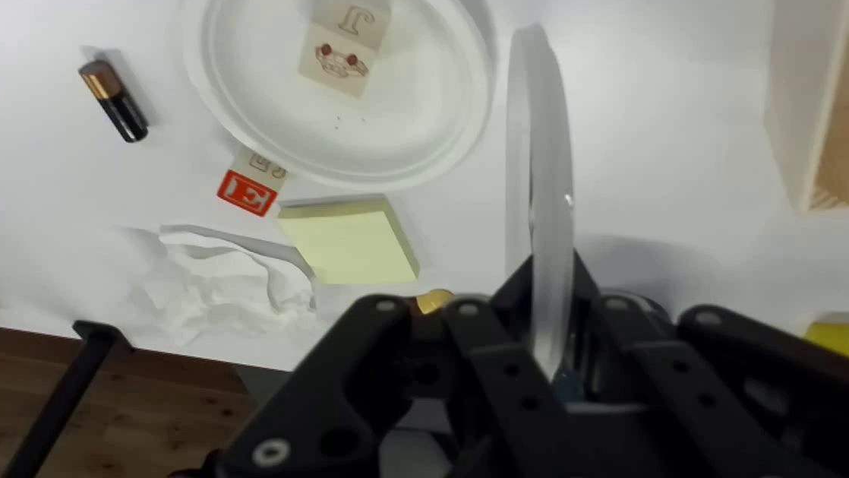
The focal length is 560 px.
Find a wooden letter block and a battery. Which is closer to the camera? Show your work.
Wooden letter block: at (344, 45), depth ~ 24.5 cm
Battery: at (115, 102), depth ~ 30.3 cm
Comparison: 24.5 < 30.3
Closer: wooden letter block
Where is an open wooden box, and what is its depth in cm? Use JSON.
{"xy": [811, 83], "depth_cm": 20.7}
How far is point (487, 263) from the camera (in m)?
0.401
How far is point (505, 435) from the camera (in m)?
0.082
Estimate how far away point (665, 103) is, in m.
0.278
